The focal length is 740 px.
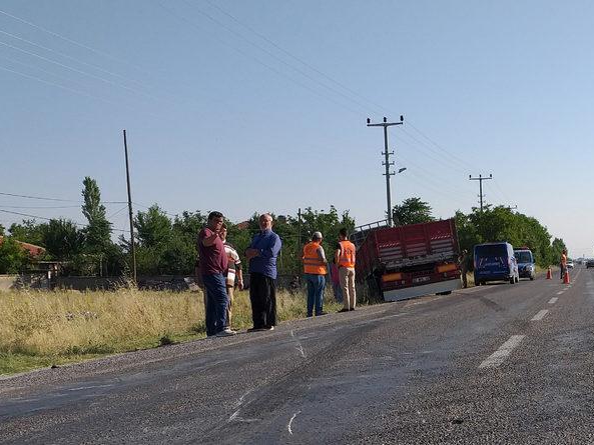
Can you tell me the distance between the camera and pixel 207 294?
37.4ft

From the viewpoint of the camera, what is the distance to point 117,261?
2795 inches

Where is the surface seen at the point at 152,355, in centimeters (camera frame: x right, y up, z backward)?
(-180, -166, -923)

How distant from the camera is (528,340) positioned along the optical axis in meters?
8.74

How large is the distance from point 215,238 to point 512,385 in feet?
20.2

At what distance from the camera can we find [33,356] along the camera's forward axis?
10.3 metres

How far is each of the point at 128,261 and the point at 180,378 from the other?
61392 millimetres

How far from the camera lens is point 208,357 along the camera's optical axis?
857 centimetres

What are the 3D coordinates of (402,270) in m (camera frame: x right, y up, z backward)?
(3.19, -1.46, -22.38)

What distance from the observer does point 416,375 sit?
660 centimetres

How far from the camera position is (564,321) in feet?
36.1

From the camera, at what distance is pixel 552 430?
179 inches

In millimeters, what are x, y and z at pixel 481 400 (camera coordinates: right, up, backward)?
(1360, -1316, -5439)

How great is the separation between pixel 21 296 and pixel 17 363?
11494 mm

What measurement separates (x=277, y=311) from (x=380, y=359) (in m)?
8.70

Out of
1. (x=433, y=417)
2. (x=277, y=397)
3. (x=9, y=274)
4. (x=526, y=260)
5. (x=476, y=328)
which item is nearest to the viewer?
(x=433, y=417)

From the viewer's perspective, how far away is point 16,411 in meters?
6.01

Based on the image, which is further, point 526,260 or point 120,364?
point 526,260

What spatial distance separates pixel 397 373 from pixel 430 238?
652 inches

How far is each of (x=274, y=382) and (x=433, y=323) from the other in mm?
5304

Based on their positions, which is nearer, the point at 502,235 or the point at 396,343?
the point at 396,343

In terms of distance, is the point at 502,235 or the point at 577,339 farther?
the point at 502,235

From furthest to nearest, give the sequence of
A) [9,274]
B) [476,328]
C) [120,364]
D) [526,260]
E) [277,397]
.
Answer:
[9,274], [526,260], [476,328], [120,364], [277,397]
